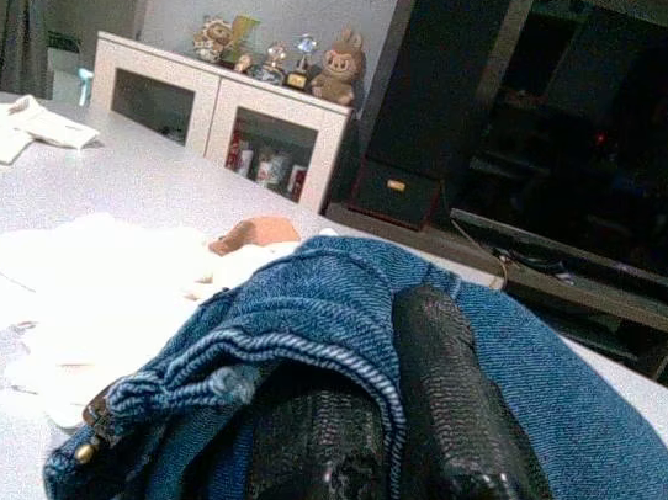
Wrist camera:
**Question:** Please estimate how far the spot at pixel (536, 416) lies from the spot at pixel (221, 86). Use inches.
**Answer:** 52.2

**Question:** Please estimate how far the spot at pixel (303, 318) lies from the spot at pixel (131, 451). Use inches.
**Answer:** 1.6

**Question:** Please estimate how far the spot at pixel (130, 266) lies from the spot at pixel (148, 134). Use inches.
**Answer:** 28.9

